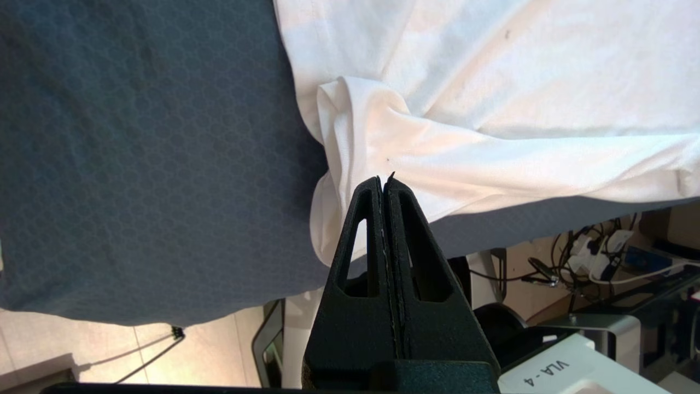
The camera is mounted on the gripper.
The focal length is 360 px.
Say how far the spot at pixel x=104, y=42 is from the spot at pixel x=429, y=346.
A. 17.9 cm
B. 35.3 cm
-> A. 17.9 cm
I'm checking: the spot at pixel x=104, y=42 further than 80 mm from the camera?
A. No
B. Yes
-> B. Yes
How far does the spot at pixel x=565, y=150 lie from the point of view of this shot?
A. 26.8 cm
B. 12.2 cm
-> A. 26.8 cm
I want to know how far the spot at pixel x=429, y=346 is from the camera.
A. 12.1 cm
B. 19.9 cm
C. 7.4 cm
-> C. 7.4 cm
